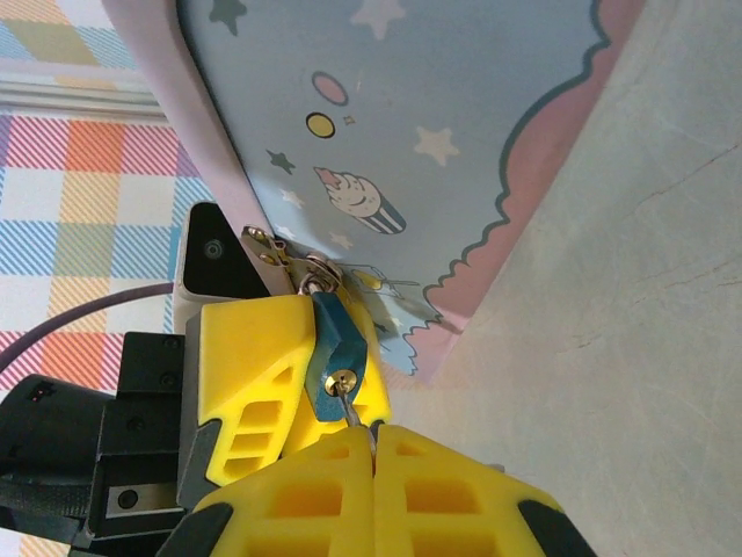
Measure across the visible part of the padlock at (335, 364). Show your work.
Actual size ≈ 3.1 cm
Opposite edges: (332, 420), (340, 300)
Apparent size = √((340 - 332)² + (420 - 300)²) = 120 px
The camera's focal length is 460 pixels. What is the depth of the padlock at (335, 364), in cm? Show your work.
Distance from the camera = focal length × actual size / apparent size = 460 × 3.1 / 120 = 11.9 cm
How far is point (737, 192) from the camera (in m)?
0.124
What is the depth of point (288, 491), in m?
0.070
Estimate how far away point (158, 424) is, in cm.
16.0
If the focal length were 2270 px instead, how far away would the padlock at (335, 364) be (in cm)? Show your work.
Distance from the camera = focal length × actual size / apparent size = 2270 × 3.1 / 120 = 58.6 cm
